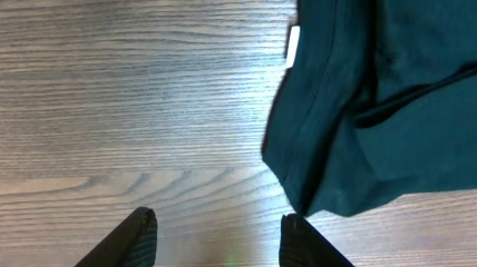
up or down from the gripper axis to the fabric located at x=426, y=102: Down.
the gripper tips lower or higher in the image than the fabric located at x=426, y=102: Lower.
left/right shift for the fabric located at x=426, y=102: Right: 5.0 in.
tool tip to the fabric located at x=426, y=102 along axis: 5.0 in.
